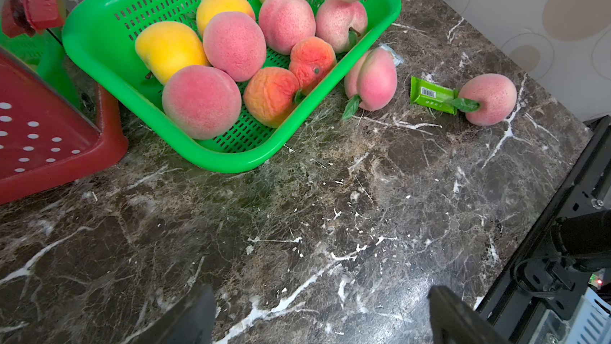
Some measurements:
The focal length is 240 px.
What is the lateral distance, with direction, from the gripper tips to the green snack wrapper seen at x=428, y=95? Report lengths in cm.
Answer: About 18.0 cm to the right, I think.
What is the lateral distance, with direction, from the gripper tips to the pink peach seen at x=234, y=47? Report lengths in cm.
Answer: About 9.7 cm to the left, I think.
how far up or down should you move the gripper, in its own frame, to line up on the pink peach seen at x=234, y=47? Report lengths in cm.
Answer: Move 6.9 cm up.
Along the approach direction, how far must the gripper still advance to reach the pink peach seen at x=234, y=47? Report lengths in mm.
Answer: Still 237 mm.
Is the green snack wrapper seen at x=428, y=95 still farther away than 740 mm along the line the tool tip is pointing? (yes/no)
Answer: no
